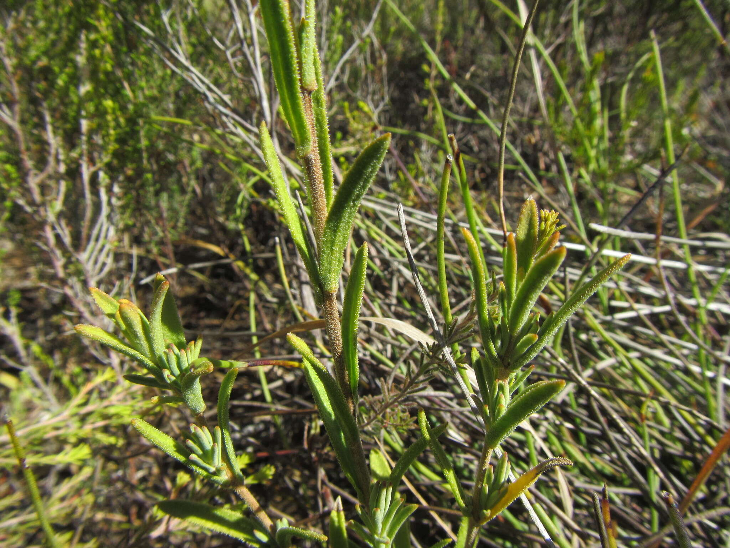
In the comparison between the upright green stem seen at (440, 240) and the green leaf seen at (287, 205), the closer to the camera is the green leaf.
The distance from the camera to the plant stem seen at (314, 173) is 4.7 in.
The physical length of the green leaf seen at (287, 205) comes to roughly 1.8 in.
